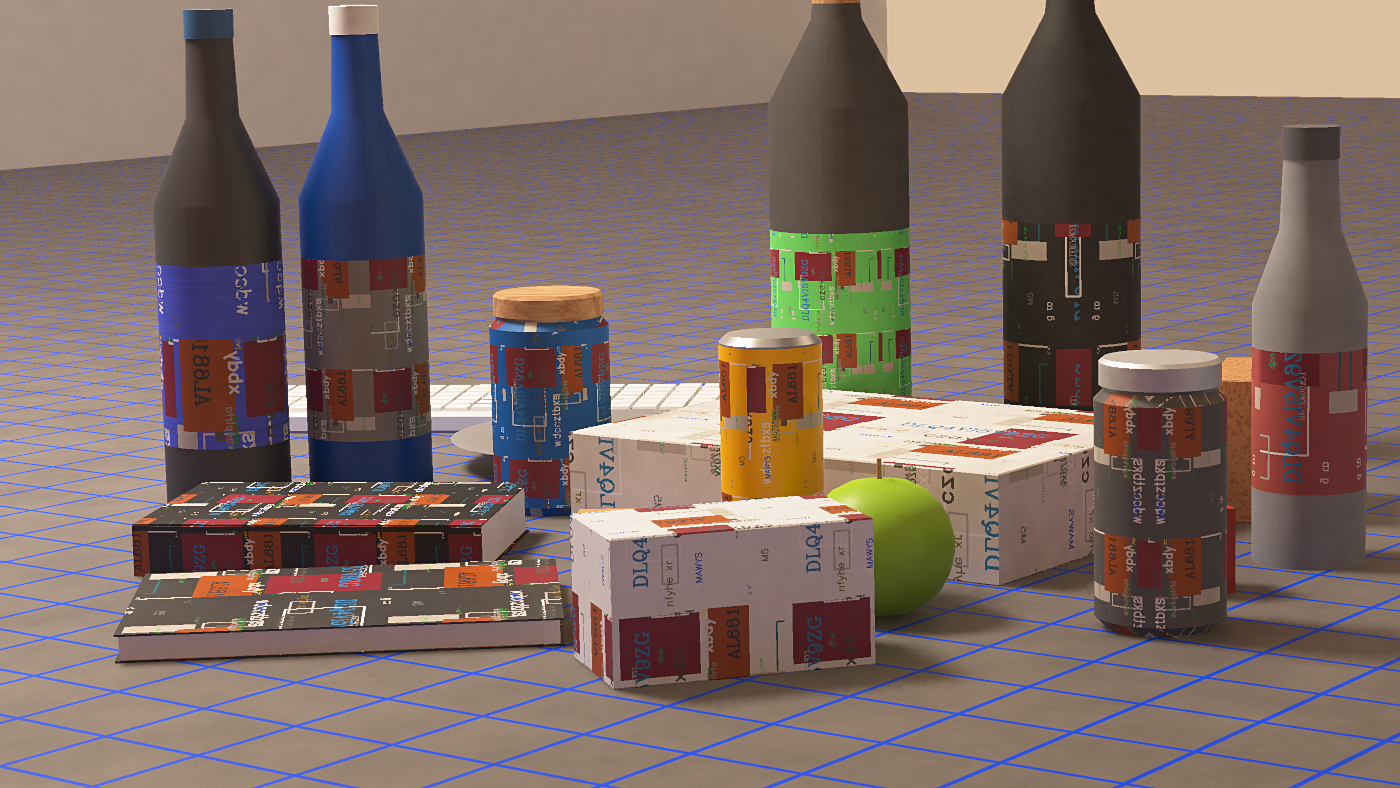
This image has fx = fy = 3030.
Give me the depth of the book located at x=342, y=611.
About 4.9 ft.
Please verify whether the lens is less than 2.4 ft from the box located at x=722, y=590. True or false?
False.
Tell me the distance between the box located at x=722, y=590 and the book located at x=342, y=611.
About 0.7 ft.
